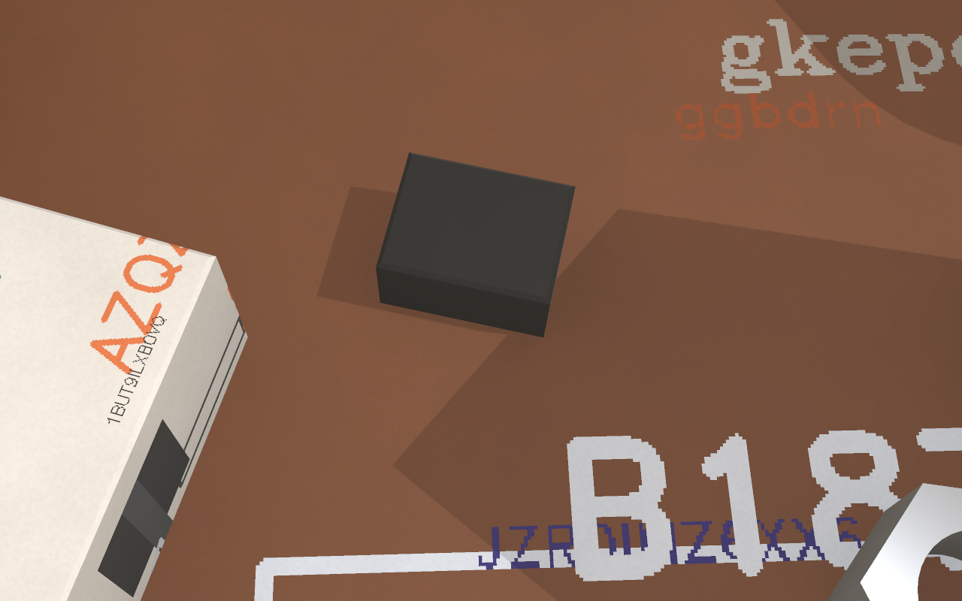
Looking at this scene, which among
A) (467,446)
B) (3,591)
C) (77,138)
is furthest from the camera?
(77,138)

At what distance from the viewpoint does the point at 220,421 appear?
0.750 feet

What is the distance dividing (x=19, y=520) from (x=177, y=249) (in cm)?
5.2

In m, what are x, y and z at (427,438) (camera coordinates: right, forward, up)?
(-0.011, 0.229, -0.027)

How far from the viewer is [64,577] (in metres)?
0.178

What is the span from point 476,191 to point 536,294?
0.025 metres

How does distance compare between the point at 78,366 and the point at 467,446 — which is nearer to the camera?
the point at 78,366

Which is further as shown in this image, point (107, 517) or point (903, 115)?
point (903, 115)

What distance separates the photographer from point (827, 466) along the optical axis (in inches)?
9.00

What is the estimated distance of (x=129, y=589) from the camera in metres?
0.205

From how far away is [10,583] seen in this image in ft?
0.583

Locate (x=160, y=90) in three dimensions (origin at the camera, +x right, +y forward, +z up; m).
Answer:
(-0.072, 0.261, 0.047)

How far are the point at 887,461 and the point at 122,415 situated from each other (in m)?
0.145

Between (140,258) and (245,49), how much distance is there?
8.2 cm

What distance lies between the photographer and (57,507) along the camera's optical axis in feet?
0.599

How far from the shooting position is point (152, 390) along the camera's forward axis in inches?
7.53

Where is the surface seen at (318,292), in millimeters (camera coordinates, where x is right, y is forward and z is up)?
(-34, 241, 2)

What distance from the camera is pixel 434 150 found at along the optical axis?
0.840 feet

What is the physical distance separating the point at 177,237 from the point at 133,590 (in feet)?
0.247

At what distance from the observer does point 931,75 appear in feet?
0.880

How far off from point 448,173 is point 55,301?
0.079 metres

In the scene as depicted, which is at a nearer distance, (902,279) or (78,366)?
(78,366)

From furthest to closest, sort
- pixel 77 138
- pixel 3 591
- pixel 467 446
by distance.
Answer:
pixel 77 138, pixel 467 446, pixel 3 591
